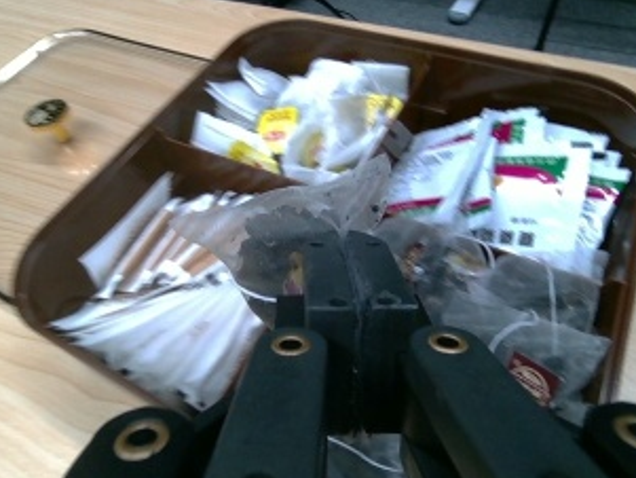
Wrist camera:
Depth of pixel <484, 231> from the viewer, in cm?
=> 23.3 cm, roughly.
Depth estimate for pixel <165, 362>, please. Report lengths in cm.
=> Close to 19.4 cm.
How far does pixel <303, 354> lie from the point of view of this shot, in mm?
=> It's 68 mm away.
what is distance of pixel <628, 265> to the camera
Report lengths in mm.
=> I'd say 191 mm.
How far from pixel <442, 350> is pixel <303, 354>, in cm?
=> Close to 2.1 cm.
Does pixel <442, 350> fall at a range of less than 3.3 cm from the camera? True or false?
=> false
